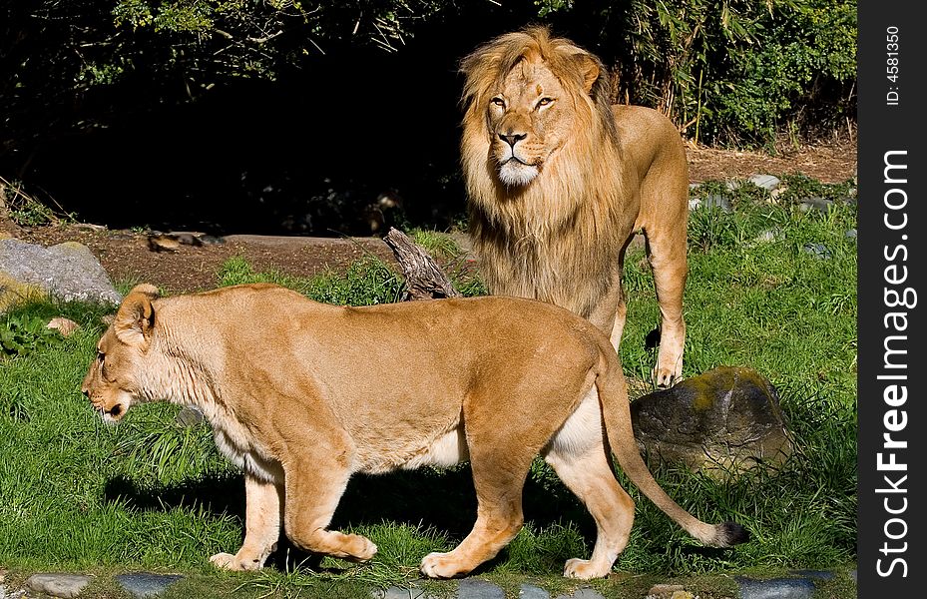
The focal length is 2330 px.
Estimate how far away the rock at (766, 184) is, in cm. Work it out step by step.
Edge pixels: (751, 176), (778, 186)
Physical size ≈ 30.2 cm
Size in pixels = sqrt((778 - 751)^2 + (186 - 176)^2) = 29 px
Depth = focal length * physical size / size in pixels = 2330 * 30.2 / 29 = 2426.4 cm
